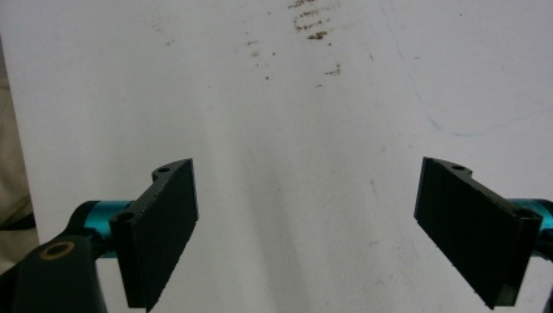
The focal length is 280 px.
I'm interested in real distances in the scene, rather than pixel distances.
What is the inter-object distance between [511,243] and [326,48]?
0.653 feet

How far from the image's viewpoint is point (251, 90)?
0.726ft

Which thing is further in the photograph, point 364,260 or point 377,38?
point 377,38

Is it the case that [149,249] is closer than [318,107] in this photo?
Yes

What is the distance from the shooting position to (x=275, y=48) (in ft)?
0.751

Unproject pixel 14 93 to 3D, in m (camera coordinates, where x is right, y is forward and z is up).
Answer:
(-0.196, 0.211, 0.047)

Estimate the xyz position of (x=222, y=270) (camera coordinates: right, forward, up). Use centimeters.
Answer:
(-3.7, 19.7, -8.0)

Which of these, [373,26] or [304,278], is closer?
[304,278]

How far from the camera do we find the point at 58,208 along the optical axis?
0.199 m

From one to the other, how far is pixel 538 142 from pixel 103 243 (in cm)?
30.0

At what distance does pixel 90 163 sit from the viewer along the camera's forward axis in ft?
0.674

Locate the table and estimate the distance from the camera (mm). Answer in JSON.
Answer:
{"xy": [274, 98], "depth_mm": 221}

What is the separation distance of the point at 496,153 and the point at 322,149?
5.50 inches

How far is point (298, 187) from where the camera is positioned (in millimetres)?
210

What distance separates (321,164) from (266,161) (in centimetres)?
4.1

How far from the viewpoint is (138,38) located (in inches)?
8.82

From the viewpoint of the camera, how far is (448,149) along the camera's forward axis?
0.728 ft

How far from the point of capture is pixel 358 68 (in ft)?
0.754
